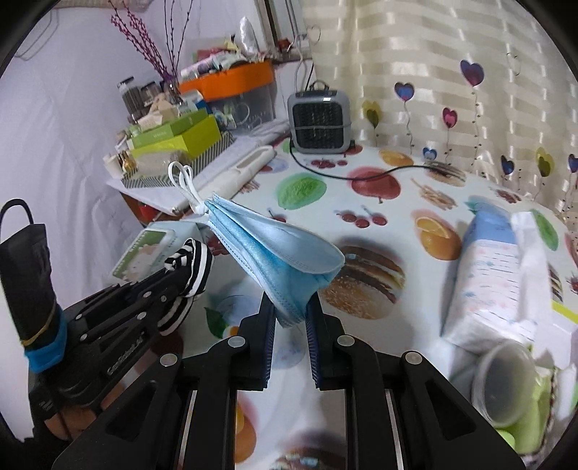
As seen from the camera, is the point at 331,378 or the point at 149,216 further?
the point at 149,216

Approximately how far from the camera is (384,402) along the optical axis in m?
0.046

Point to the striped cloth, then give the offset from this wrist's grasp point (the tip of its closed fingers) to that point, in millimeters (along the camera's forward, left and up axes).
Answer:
(191, 267), offset (41, 80, 16)

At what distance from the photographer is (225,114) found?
0.562 meters

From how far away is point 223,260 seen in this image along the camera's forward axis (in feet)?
0.908

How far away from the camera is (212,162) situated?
20.01 inches

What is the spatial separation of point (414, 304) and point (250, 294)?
0.174m

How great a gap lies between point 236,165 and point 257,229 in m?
0.337

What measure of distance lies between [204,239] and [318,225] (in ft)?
0.506

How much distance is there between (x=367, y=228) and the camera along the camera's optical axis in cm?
27.0

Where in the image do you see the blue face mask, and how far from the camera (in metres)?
(274, 253), 0.104 metres

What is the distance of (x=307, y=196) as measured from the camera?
1.101 ft

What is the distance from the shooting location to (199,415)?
43mm

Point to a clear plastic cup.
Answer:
(506, 383)

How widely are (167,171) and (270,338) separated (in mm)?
477

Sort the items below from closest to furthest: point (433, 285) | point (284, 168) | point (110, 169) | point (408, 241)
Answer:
point (433, 285), point (408, 241), point (284, 168), point (110, 169)

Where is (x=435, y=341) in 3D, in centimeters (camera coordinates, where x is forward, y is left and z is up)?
(16.0, -13.9, -9.3)

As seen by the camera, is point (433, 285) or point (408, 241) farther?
point (408, 241)

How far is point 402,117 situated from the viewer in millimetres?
399

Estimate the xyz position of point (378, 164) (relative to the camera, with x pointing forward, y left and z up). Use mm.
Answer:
(370, -168, 145)
